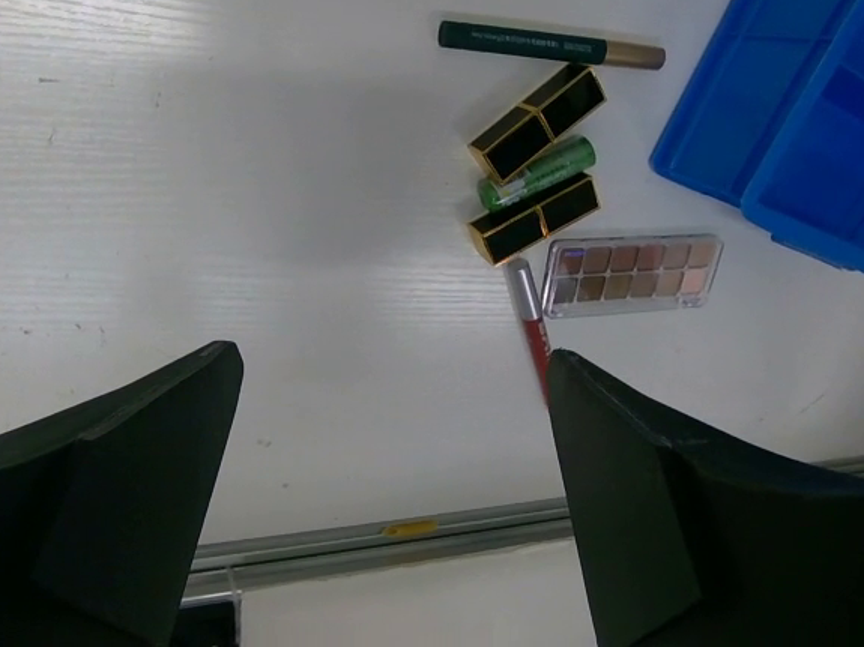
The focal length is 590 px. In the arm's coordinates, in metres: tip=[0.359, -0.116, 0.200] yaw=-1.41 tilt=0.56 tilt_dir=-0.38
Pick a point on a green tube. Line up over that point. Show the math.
Green tube: pixel (565, 159)
Where the gripper would land: (296, 187)
Gap right in the picture ≈ 0.149 m
Gap up in the picture ≈ 0.011 m
Picture right, in the arm's axes = (cos(yaw), sin(yaw)) = (cos(-1.41), sin(-1.41)) = (0.160, -0.987)
Picture up, in the arm's axes = (-sin(yaw), cos(yaw)) = (0.987, 0.160)
Move = gap right · picture right + gap up · picture up = 0.149 · (0.160, -0.987) + 0.011 · (0.987, 0.160) = (0.035, -0.145) m
New position = tip + move = (0.359, -0.116) + (0.035, -0.145) = (0.394, -0.261) m
Length of the move = √(0.035² + (-0.145)²) = 0.149 m
Lined up before the move (within 0.02 m)? 0.149 ≥ 0.02, so no
